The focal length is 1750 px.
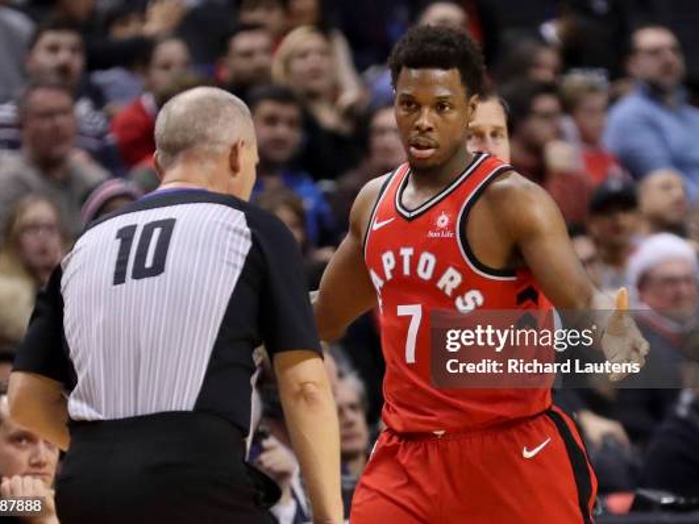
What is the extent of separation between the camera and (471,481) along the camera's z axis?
17.1 feet

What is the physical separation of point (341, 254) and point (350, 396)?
1918 mm

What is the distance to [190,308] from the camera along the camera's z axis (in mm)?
4432

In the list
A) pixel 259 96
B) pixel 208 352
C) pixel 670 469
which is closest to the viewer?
pixel 208 352

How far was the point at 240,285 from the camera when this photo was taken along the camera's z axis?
4.49 meters

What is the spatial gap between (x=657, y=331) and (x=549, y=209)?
11.5ft

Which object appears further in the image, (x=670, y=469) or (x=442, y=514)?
(x=670, y=469)

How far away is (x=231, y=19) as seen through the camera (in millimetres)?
13333

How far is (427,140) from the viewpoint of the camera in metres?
5.28

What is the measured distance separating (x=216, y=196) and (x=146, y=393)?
1.85 ft

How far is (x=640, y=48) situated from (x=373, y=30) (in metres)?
2.16

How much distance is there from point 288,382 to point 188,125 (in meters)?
0.74

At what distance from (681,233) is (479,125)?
5.05 m

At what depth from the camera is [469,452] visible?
17.1ft

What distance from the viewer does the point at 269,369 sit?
7201mm

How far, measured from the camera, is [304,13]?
1250cm

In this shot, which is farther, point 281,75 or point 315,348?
point 281,75

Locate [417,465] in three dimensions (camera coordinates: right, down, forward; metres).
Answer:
(0.21, 0.61, 5.26)

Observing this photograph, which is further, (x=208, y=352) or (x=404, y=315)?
(x=404, y=315)

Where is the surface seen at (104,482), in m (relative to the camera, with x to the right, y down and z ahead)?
(-0.61, 0.55, 4.36)

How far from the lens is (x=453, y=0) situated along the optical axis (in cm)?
1345

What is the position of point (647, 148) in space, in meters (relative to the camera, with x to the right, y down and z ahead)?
(2.06, -0.79, 12.08)

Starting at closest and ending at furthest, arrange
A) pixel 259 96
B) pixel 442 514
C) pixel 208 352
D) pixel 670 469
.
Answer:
pixel 208 352 → pixel 442 514 → pixel 670 469 → pixel 259 96
